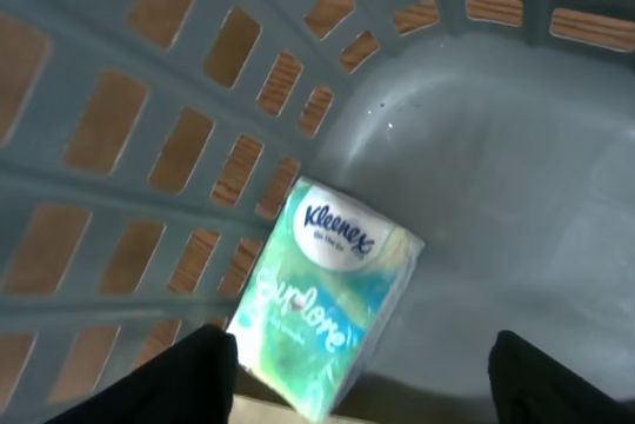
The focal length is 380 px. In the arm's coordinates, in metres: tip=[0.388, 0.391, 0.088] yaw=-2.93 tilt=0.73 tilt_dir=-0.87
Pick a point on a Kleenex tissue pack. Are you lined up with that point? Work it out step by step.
Kleenex tissue pack: pixel (328, 293)
Going straight down, the gripper lands at: (415, 324)
Error right in the picture ≈ -0.024 m
Error up in the picture ≈ 0.012 m
Picture right, in the arm's axes = (cos(yaw), sin(yaw)) = (cos(-2.93), sin(-2.93)) = (-0.978, -0.210)
Picture up, in the arm's axes = (-sin(yaw), cos(yaw)) = (0.210, -0.978)
Move = error right × picture right + error up × picture up = -0.024 × (-0.978, -0.210) + 0.012 × (0.210, -0.978) = (0.026, -0.007) m
New position = tip + move = (0.388, 0.391) + (0.026, -0.007) = (0.414, 0.384) m
Length of the move = √(0.026² + (-0.007)²) = 0.027 m
Lined up (within 0.02 m)? 0.027 ≥ 0.02, so no
